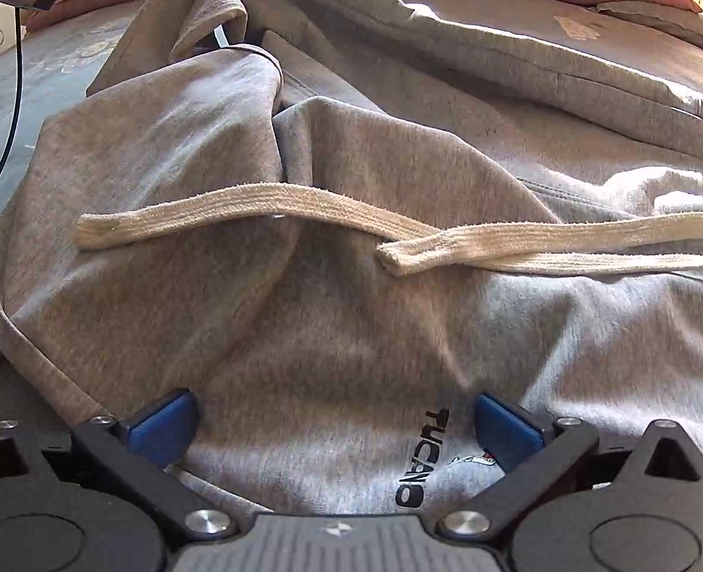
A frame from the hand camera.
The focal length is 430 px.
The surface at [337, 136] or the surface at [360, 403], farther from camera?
surface at [337, 136]
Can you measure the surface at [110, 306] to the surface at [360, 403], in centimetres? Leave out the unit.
10.2
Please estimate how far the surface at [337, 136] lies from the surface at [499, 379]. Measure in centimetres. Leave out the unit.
12.1
